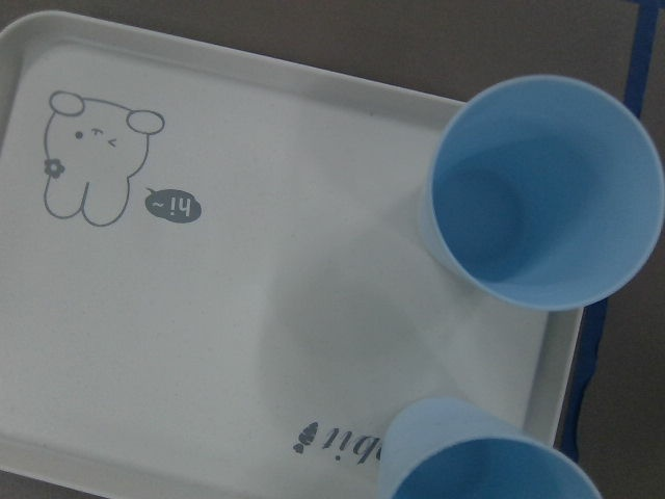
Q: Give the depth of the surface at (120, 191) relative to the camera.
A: Approximately 24 centimetres.
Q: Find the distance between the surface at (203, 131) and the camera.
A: Approximately 24 centimetres.
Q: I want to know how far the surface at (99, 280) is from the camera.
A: Approximately 24 centimetres.
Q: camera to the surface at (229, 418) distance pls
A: Approximately 24 centimetres.
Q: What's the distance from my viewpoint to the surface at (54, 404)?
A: Approximately 24 centimetres.
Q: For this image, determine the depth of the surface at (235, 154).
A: Approximately 24 centimetres.
